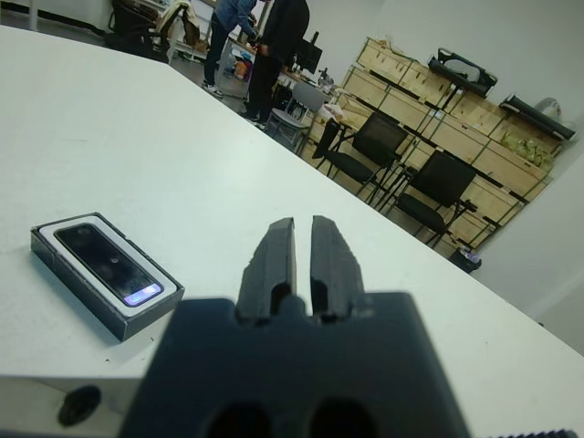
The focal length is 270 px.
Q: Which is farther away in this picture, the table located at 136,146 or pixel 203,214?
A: The table located at 136,146
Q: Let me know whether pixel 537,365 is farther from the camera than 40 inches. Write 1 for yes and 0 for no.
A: 0
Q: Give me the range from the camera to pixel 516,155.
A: Roughly 101.2 inches
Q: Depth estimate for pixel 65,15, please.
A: Roughly 115.5 inches
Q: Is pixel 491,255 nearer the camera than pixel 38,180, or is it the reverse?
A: Pixel 38,180
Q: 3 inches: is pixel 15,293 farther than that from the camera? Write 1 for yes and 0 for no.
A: 1
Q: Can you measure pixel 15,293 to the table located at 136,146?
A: Roughly 10.6 inches
